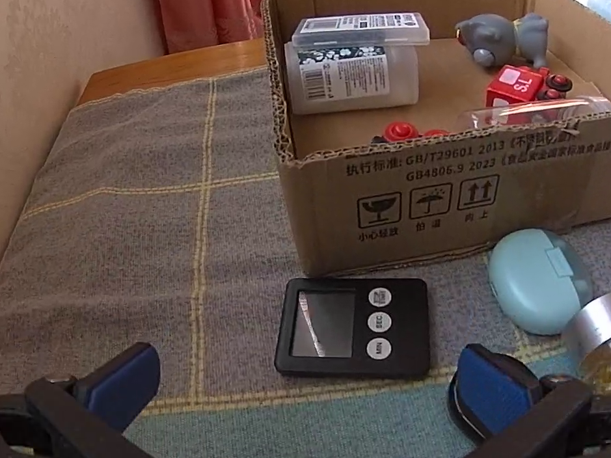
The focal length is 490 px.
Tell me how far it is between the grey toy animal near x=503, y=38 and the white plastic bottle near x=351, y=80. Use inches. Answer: 5.5 inches
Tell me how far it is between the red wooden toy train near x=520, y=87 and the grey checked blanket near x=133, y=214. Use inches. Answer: 10.1 inches
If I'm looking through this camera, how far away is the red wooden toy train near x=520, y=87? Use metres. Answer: 0.278 metres
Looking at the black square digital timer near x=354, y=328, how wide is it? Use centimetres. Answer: 6.9 centimetres
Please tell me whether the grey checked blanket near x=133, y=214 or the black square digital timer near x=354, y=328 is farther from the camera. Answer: the grey checked blanket
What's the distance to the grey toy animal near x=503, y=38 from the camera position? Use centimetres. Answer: 33.0 centimetres
